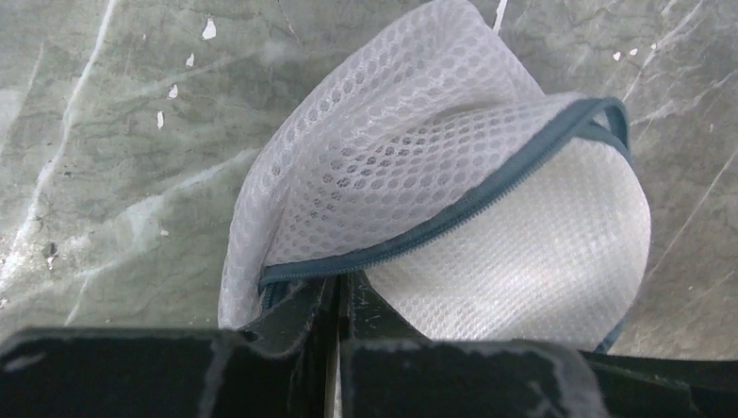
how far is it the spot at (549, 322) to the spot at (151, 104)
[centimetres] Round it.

18 cm.

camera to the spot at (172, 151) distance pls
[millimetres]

122 mm.

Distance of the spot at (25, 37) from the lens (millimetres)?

101 mm.

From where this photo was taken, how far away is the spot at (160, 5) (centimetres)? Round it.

11 cm.

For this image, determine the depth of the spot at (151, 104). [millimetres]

117 mm.

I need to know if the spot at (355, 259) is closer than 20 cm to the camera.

Yes.

